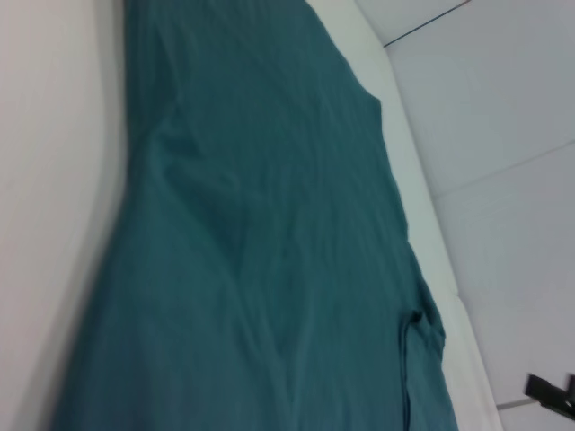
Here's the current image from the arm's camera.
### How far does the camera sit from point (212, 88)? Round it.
approx. 39 centimeters

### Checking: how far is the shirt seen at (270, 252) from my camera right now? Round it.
approx. 37 centimeters

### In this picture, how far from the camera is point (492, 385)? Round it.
approx. 84 centimeters

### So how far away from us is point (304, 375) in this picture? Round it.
approx. 35 centimeters

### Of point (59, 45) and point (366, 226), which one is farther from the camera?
point (366, 226)

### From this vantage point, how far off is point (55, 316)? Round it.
approx. 21 centimeters

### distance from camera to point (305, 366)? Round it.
approx. 35 centimeters

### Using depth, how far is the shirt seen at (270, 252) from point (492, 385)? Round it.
approx. 62 centimeters

